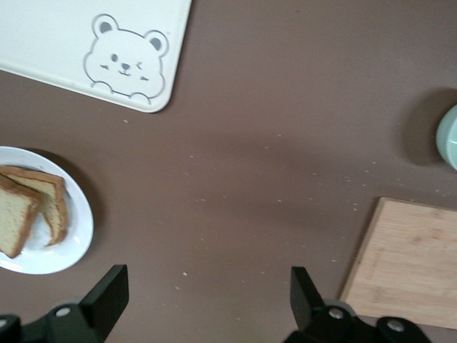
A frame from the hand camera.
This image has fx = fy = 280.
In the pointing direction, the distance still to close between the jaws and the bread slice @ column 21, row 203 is 23.0 cm.
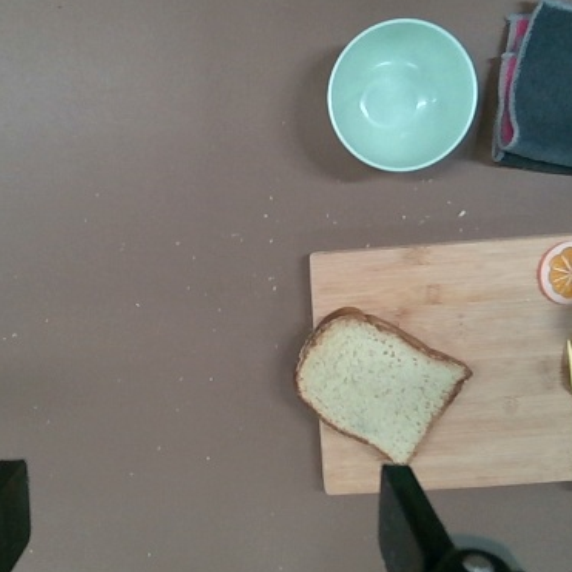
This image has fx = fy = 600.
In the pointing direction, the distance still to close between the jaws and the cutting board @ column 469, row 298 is 37.8 cm.
